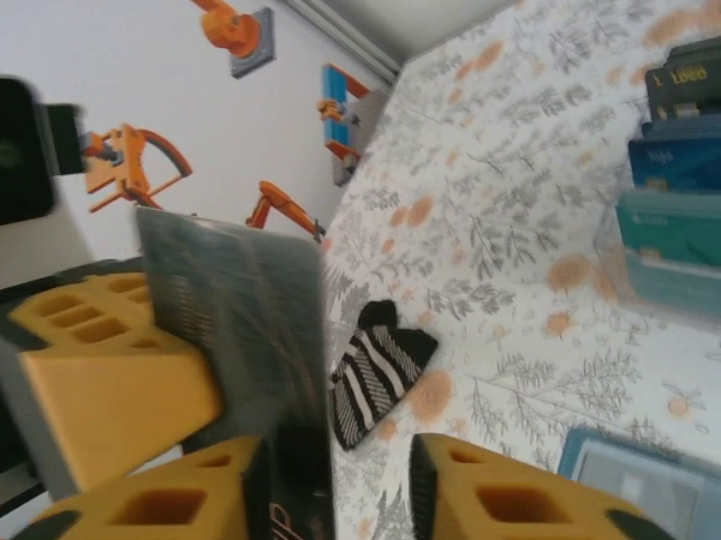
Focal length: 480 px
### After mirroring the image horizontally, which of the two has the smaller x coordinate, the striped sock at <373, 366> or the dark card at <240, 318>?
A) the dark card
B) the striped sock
B)

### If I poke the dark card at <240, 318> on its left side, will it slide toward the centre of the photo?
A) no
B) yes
B)

